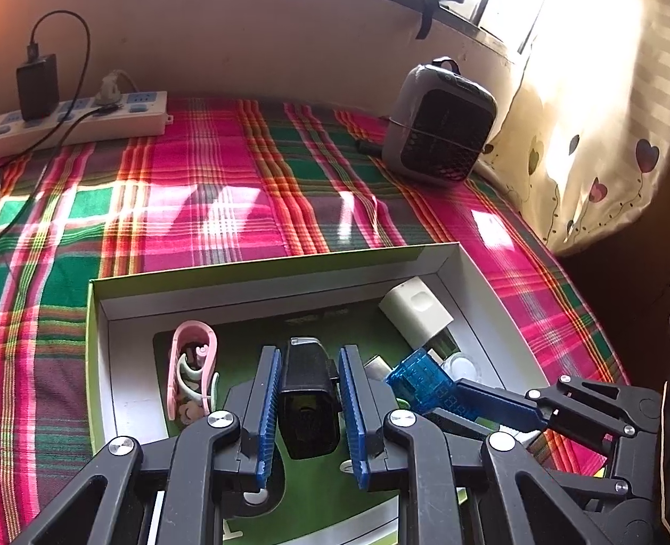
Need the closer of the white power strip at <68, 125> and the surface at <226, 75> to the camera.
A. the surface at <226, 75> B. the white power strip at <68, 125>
B
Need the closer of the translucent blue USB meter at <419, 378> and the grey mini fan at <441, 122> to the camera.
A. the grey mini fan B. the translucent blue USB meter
B
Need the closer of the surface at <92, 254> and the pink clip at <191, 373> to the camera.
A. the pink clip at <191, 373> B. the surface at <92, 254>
A
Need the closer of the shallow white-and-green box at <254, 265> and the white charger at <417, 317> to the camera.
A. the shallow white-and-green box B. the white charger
A
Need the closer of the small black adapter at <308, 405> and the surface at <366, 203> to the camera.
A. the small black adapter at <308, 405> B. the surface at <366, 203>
A
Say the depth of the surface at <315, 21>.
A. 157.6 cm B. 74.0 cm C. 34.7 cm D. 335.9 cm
C
